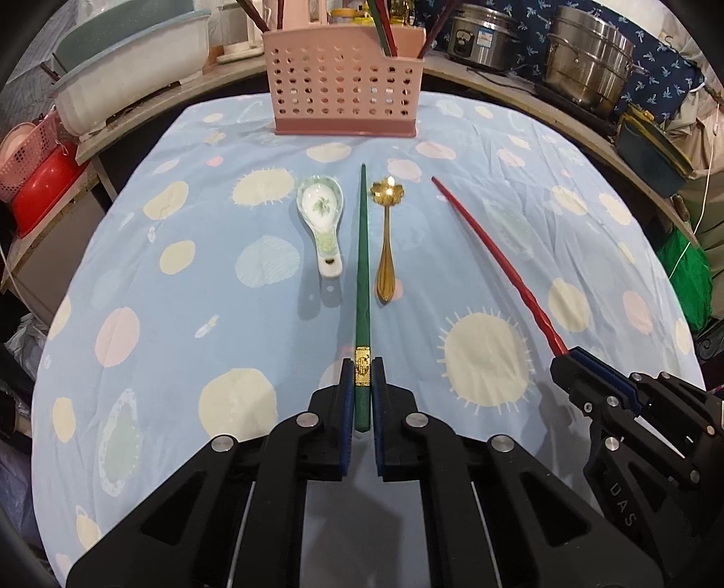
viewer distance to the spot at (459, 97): 37.4 cm.
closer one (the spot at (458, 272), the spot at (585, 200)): The spot at (458, 272).
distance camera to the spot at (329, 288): 17.8 cm.
